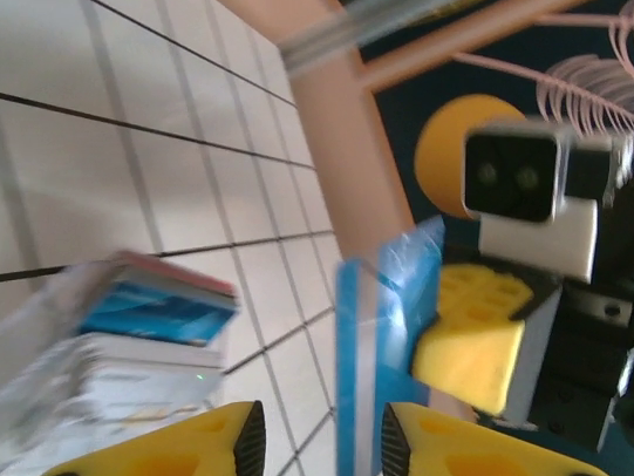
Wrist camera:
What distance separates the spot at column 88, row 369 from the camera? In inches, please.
about 7.3 in
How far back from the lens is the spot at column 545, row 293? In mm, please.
about 178 mm
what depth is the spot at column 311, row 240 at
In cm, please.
about 60.9 cm
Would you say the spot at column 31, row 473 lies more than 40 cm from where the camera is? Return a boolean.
false
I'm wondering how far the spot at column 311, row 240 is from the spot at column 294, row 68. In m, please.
about 0.315 m
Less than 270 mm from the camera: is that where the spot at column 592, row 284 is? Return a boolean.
true
